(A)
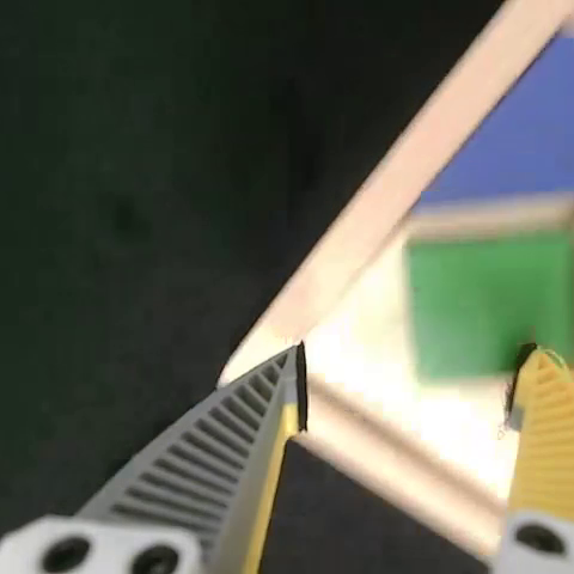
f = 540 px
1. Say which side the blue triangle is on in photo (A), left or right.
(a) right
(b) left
a
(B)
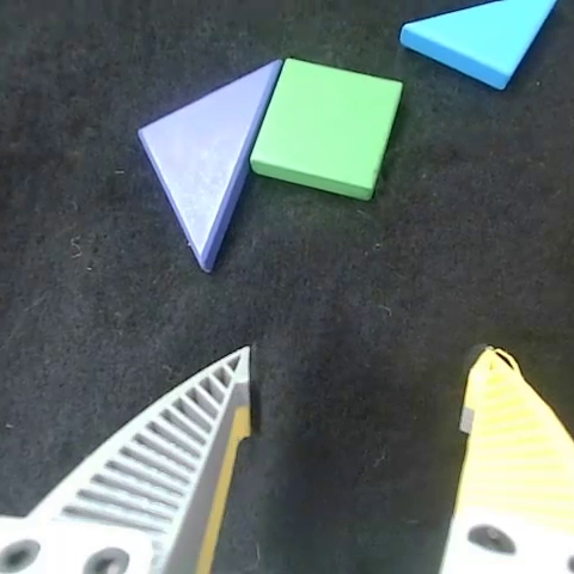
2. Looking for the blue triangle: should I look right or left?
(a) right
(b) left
b
